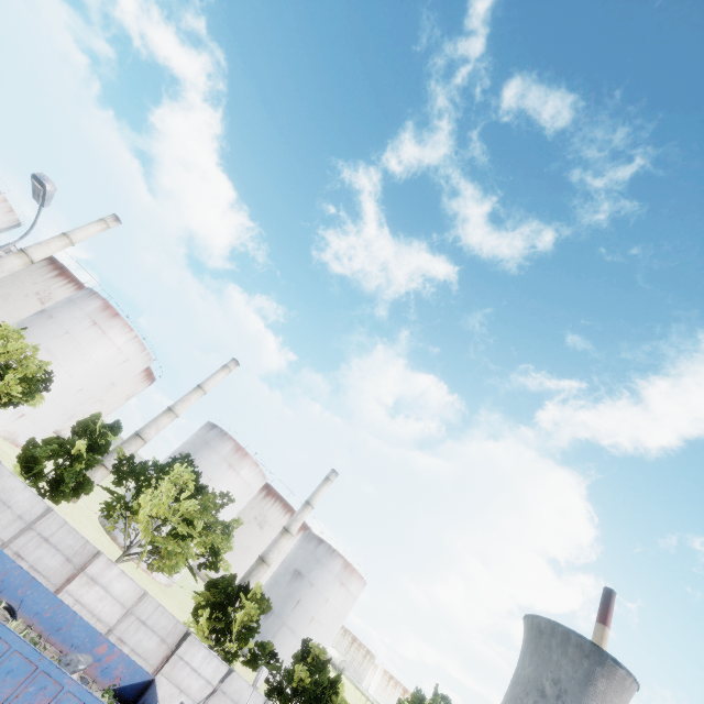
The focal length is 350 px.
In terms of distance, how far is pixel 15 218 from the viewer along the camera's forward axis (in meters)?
46.7

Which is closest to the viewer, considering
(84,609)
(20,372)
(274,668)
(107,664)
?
(107,664)

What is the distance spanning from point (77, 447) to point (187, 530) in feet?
26.7

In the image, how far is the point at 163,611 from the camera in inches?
697

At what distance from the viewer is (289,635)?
48.2 meters

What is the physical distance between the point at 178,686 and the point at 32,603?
863 centimetres

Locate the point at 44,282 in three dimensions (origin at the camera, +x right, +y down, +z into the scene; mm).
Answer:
(-63925, -14523, 73188)

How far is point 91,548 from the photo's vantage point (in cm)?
1666

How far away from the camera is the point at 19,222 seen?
47719mm

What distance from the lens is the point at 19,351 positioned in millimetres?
18625

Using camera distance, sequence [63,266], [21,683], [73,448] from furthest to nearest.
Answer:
[63,266]
[73,448]
[21,683]

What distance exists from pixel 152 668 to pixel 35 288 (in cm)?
8285

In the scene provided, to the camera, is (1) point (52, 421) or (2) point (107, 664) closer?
(2) point (107, 664)

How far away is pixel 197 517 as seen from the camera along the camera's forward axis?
67.6 feet

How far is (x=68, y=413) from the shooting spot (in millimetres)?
43750

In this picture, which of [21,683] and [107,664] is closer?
[21,683]

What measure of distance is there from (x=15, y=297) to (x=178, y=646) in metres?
82.5

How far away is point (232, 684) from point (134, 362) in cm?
4068

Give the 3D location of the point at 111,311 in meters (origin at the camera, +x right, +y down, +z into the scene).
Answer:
(-30.66, -5.12, 44.91)

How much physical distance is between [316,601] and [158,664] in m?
39.9

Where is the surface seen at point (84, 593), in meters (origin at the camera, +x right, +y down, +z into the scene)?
(-12.40, 11.18, 16.30)

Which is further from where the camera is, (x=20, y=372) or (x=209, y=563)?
(x=209, y=563)

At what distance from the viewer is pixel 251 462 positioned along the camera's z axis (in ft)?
164
